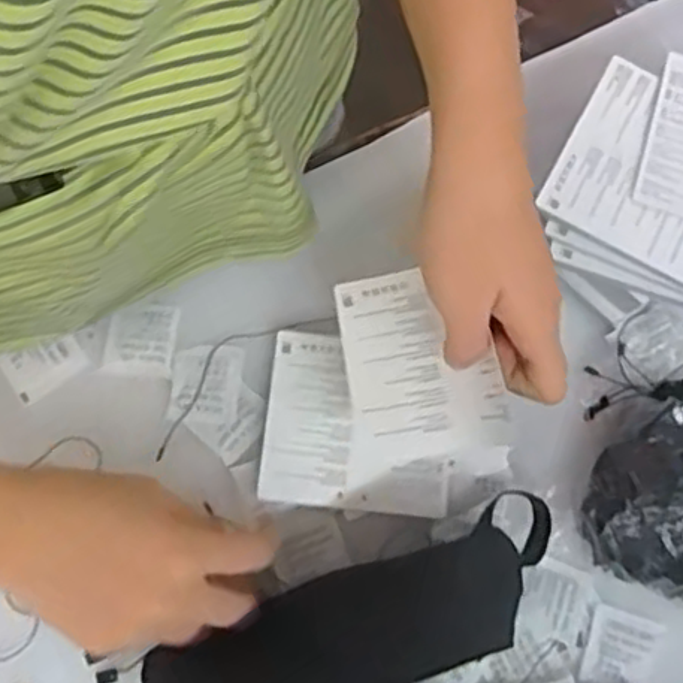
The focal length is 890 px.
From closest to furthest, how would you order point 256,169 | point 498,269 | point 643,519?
point 498,269 → point 256,169 → point 643,519

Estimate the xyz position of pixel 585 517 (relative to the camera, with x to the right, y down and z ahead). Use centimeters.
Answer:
(13.0, 9.3, 47.9)

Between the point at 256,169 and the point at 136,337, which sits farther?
the point at 136,337

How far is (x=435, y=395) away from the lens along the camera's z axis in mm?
427

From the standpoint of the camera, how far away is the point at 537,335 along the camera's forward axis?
369mm

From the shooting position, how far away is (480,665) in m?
0.479

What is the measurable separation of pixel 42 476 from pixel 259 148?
0.573 feet

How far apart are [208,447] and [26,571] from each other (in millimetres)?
130

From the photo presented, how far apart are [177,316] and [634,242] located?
0.251 meters

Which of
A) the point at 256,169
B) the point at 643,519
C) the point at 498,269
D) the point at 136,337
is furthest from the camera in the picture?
the point at 136,337

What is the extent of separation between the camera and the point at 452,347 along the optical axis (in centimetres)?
38.5

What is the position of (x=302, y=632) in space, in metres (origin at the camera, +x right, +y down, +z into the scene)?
(-0.018, 0.139, 0.445)

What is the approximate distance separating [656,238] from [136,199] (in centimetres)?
26.2

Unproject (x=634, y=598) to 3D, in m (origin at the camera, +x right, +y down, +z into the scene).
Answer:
(0.157, 0.137, 0.485)

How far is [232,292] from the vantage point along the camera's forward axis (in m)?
0.508

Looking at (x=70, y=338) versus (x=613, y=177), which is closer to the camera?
(x=613, y=177)

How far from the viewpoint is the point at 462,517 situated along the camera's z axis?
19.11 inches

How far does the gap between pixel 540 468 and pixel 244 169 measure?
0.233 meters

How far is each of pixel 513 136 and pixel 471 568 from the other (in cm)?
21.2

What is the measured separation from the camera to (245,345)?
1.652ft

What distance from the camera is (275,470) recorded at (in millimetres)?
485

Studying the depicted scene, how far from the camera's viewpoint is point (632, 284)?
45.7 cm

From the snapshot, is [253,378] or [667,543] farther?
[253,378]
